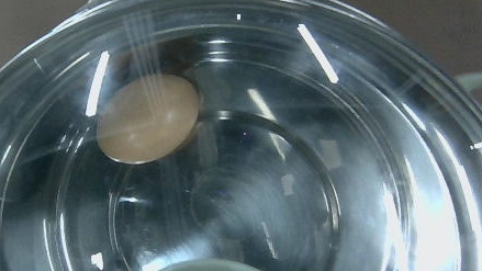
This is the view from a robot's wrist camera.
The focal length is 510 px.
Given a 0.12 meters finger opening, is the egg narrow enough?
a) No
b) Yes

b

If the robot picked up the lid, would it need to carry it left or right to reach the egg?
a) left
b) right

a

